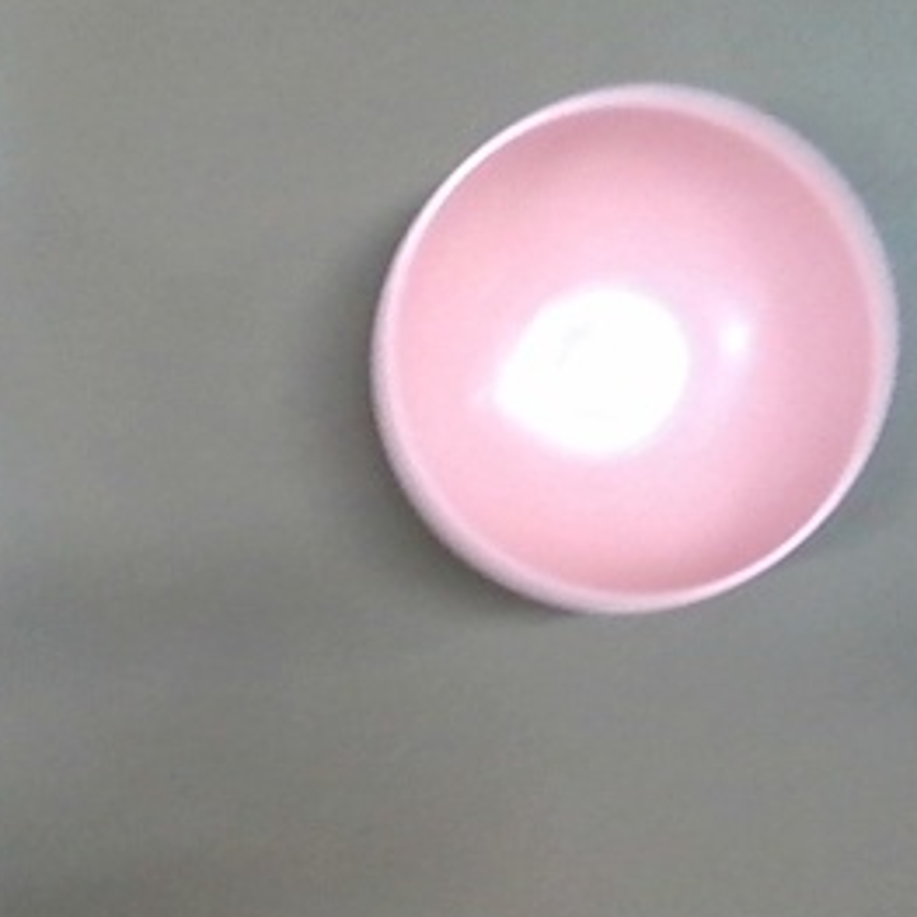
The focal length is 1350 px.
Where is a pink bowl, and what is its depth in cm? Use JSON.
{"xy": [636, 315], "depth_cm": 39.3}
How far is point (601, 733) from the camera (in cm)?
42.7
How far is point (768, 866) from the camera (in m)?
0.430
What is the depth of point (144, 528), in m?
0.427
